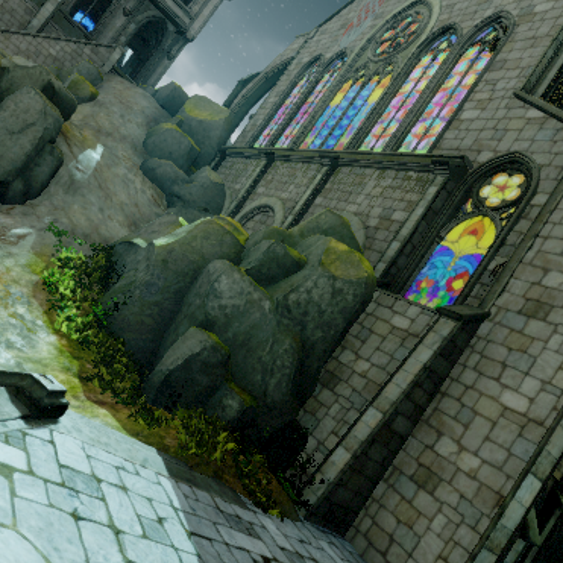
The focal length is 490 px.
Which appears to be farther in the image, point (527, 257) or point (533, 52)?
point (533, 52)

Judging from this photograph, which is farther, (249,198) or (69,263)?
(249,198)

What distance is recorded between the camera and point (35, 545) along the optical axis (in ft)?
14.0

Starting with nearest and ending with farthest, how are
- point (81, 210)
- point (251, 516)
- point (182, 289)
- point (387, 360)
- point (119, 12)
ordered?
point (251, 516), point (387, 360), point (182, 289), point (81, 210), point (119, 12)

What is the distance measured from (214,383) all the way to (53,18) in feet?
90.1

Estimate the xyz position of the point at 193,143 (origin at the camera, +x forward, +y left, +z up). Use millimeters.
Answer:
(25736, 4855, 7493)

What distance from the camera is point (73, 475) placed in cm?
585

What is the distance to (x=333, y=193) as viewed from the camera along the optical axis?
1937 centimetres

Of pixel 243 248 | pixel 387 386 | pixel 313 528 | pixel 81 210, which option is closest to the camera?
pixel 313 528

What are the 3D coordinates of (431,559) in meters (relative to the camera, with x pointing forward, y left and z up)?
(10.53, -3.01, -5.69)

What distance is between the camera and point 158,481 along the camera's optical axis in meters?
7.42

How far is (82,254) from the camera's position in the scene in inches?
606

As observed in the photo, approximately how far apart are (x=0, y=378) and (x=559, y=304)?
37.6ft

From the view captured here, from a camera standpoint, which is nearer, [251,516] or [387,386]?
[251,516]

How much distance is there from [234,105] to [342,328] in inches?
944

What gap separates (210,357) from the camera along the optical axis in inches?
447

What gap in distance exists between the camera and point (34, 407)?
641 cm

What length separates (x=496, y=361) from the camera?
11.9m

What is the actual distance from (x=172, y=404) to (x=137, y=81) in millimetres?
27033

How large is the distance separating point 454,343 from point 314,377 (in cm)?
347

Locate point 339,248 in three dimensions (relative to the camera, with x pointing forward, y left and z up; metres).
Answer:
(13.68, -1.52, 0.94)

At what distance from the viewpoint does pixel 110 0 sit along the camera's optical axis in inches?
1368

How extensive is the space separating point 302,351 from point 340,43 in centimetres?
2069
